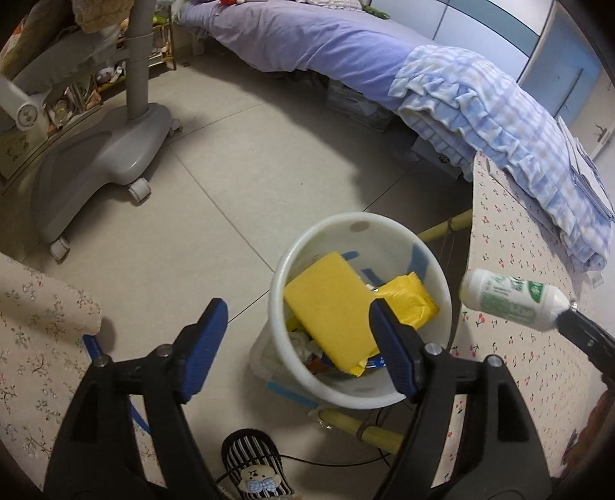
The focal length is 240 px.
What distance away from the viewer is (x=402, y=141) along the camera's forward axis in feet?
2.75

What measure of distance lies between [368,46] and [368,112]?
32.8 centimetres

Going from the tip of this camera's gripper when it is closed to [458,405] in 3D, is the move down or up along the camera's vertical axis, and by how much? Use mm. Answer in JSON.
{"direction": "down", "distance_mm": 124}

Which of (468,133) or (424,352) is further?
(468,133)

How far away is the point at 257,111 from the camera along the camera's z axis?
790mm

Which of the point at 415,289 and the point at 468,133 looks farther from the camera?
the point at 468,133

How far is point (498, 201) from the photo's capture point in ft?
0.98

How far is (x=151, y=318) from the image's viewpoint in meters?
0.42

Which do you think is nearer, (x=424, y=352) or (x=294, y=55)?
(x=424, y=352)

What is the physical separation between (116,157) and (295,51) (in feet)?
2.13

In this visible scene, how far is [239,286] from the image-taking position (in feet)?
1.61

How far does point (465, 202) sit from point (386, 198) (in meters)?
0.40

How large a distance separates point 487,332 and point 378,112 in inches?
32.78

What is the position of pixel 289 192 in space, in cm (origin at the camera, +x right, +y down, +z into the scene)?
(-2.5, -13.2, 62.4)

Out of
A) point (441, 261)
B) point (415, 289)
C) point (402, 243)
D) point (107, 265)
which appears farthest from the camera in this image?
point (441, 261)

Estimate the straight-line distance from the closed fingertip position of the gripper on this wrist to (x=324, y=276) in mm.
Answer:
65

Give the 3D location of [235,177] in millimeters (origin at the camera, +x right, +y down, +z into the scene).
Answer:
(-173, -179, 624)

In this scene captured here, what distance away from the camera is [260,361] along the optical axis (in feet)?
1.05

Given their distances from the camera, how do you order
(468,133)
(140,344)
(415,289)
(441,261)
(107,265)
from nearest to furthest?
(415,289)
(468,133)
(140,344)
(107,265)
(441,261)

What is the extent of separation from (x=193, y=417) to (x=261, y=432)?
0.14 metres

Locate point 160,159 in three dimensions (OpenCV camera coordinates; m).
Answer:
(-0.435, -0.264, 0.625)

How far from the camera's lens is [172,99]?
796 mm

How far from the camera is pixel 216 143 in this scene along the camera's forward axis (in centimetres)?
68.1

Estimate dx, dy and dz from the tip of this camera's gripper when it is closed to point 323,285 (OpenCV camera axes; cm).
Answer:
(2.1, 0.0, 5.7)

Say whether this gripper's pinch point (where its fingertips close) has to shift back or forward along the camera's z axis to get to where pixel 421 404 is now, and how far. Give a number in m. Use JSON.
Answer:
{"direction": "back", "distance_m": 0.081}

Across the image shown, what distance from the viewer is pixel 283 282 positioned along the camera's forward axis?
186 millimetres

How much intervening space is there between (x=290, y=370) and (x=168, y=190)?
0.60m
